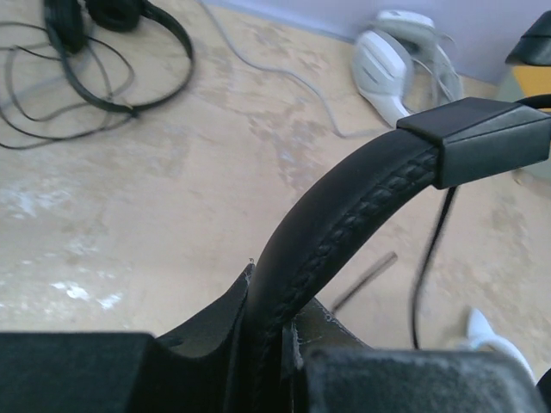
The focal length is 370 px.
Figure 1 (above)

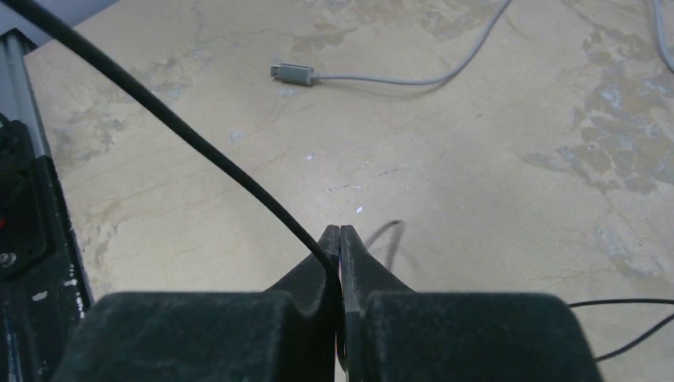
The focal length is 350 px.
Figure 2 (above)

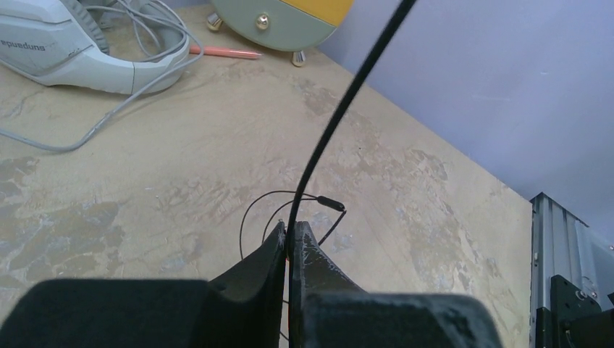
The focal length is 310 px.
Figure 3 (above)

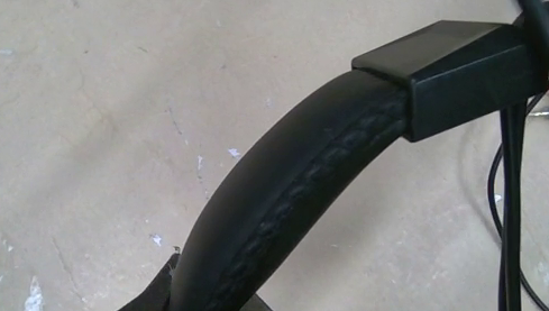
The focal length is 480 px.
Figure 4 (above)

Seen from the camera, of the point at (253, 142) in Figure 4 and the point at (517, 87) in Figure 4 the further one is the point at (253, 142) in Figure 4.
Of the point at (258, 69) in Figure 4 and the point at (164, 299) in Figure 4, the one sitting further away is the point at (258, 69) in Figure 4.
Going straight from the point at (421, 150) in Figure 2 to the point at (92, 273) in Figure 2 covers 0.315m.
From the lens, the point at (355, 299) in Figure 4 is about 0.297m away.
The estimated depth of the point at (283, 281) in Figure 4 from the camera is 0.294m.
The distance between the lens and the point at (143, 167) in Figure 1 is 0.480m.
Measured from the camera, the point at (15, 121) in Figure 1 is 0.449m away.
